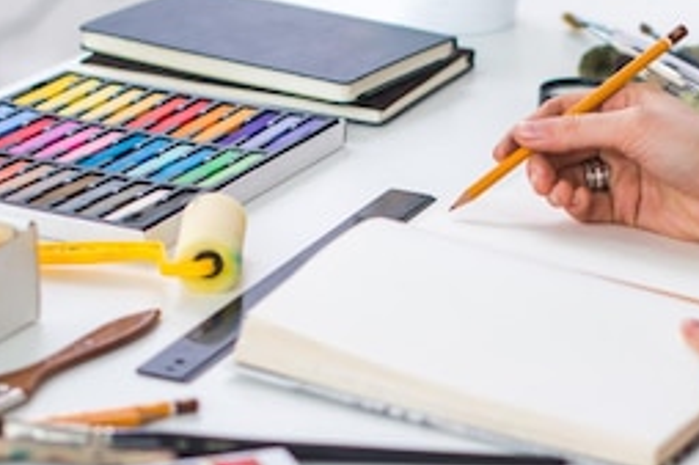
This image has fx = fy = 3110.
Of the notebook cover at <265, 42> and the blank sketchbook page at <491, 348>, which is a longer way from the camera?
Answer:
notebook cover
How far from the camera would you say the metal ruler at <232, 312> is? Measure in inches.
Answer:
54.8
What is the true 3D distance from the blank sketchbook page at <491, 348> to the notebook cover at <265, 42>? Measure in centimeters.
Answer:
39.6
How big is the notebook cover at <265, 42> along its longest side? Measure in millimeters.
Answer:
193
